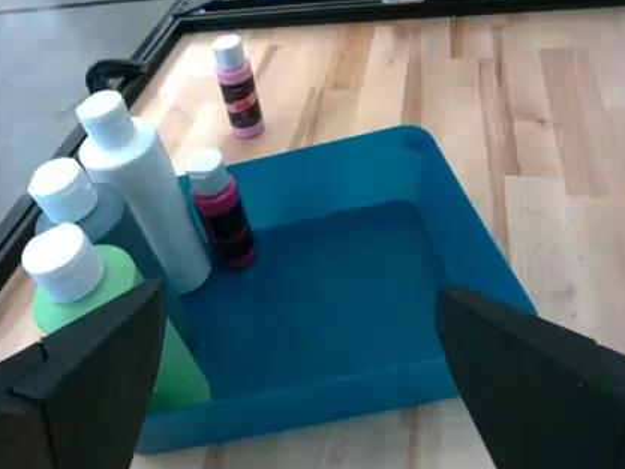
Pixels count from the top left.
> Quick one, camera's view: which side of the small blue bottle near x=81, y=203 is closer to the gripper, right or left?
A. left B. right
B
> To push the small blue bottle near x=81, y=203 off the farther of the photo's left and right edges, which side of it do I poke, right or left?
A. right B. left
B
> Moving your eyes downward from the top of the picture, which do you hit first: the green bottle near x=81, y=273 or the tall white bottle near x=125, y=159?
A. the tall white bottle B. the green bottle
A
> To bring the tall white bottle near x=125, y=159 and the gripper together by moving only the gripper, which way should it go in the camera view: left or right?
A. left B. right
A
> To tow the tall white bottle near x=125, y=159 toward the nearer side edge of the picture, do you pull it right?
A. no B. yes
A
